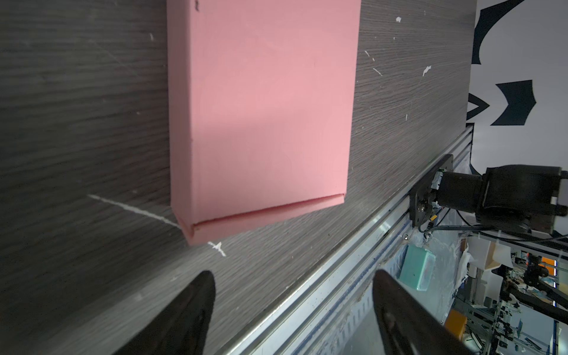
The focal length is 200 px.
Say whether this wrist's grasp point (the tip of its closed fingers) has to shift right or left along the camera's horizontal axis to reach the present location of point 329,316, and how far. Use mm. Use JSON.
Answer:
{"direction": "right", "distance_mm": 44}

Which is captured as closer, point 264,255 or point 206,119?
point 206,119

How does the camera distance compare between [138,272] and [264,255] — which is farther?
[264,255]

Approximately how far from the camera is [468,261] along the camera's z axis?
66.7cm

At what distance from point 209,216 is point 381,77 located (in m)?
0.23

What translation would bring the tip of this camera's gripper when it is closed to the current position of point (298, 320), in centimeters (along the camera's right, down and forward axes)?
(0.7, 8.5, 9.7)

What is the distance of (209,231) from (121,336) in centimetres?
8.3

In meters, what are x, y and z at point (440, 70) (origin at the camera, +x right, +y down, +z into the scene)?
(0.260, -0.161, 0.346)

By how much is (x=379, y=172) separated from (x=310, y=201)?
0.17 metres

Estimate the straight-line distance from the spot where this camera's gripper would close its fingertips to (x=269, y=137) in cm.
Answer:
6.6

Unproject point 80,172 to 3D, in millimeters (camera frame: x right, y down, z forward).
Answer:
(-93, 1, 87)

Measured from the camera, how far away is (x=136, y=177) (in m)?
0.10

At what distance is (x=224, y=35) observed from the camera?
0.256 feet

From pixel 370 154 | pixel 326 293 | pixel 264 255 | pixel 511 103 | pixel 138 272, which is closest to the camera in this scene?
pixel 138 272

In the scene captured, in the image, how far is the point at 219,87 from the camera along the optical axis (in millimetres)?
80

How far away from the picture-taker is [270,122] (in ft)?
0.32

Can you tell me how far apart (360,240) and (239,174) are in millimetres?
208

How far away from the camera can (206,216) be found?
0.08 metres

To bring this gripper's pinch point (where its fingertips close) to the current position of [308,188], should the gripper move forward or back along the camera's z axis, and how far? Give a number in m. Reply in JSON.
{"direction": "forward", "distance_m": 0.024}

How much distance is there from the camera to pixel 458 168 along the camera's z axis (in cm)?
49.7

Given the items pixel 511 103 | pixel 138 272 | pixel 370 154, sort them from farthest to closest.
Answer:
pixel 511 103, pixel 370 154, pixel 138 272

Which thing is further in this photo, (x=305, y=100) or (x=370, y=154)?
(x=370, y=154)

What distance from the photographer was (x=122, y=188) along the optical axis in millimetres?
97

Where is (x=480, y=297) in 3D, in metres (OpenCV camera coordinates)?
(0.901, 0.574, 0.949)

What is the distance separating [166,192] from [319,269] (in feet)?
0.52

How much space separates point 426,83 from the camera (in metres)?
0.31

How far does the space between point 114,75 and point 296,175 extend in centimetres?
9.6
